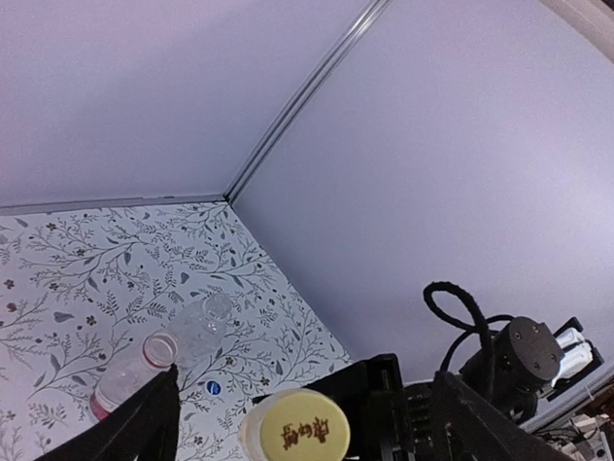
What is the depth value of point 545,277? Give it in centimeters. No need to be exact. 58 cm
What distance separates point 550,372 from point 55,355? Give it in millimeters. 539 mm
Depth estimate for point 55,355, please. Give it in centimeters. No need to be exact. 34 cm
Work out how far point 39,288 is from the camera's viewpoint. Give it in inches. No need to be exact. 15 in
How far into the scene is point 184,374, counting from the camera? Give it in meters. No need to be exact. 0.46 m
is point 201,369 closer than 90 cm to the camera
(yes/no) Yes
